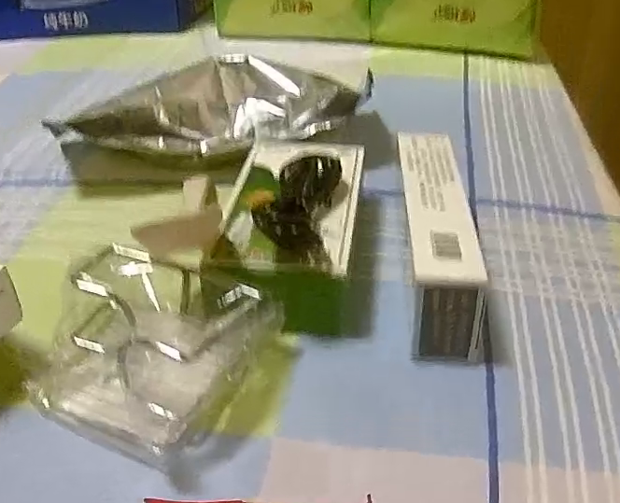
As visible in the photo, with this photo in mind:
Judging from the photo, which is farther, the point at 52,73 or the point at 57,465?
the point at 52,73

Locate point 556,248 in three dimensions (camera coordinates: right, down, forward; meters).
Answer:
(0.121, -0.005, 0.331)

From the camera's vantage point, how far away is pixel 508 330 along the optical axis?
0.28 metres

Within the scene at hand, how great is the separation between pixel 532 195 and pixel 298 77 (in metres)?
0.14

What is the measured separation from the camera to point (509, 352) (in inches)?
10.55

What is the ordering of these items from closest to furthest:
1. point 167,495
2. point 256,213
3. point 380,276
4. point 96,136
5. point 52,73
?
point 167,495
point 256,213
point 380,276
point 96,136
point 52,73

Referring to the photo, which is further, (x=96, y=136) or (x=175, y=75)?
(x=175, y=75)

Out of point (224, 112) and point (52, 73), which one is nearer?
point (224, 112)

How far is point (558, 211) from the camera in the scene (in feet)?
1.18

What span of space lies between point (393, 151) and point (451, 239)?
5.98 inches

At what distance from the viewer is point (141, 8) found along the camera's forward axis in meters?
0.59

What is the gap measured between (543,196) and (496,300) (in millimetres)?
104

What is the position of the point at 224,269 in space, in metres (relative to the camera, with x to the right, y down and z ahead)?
(-0.032, 0.007, 0.264)

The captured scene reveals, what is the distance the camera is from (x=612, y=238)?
13.44 inches

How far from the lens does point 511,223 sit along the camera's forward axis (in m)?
0.35

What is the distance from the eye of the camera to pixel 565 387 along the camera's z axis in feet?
0.83

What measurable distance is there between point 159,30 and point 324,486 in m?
0.49

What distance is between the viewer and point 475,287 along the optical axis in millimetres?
242

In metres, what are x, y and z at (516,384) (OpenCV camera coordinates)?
(0.079, 0.048, 0.253)

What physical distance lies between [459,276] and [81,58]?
43.9cm

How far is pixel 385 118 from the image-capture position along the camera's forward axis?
1.456 ft

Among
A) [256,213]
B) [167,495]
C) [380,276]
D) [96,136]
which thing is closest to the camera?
[167,495]
